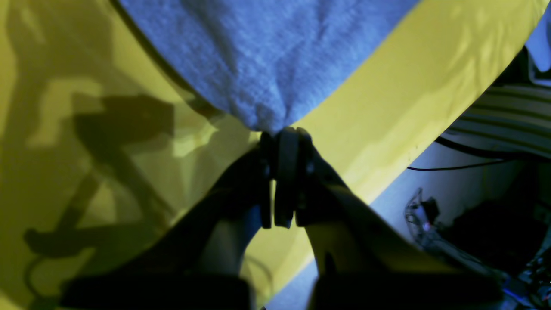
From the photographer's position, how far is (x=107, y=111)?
4.55 inches

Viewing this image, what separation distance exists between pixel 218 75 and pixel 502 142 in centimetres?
44.6

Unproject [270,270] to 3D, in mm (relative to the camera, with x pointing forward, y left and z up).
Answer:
(191, 7, -93)

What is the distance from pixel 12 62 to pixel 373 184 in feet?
0.826

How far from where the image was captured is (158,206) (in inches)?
5.51

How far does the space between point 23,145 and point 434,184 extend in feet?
5.830

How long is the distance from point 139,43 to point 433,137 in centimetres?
27.5

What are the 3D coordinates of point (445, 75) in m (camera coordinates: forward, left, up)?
(0.227, -0.162, 0.080)

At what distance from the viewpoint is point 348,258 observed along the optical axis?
0.068 m

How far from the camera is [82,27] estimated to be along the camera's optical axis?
0.334ft

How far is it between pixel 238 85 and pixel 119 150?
0.237 ft

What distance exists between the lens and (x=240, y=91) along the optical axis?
0.117m

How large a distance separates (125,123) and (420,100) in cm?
23.9

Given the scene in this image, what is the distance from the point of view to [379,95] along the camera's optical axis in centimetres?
19.6

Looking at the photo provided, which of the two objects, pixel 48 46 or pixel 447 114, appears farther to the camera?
pixel 447 114

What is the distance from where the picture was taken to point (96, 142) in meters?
0.118

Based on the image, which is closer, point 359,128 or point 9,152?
point 9,152

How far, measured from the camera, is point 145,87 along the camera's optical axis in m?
0.118

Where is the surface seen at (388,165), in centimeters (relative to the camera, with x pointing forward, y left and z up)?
(22.8, -10.6, -0.8)

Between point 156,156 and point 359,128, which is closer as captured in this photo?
point 156,156

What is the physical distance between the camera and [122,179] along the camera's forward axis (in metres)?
0.128
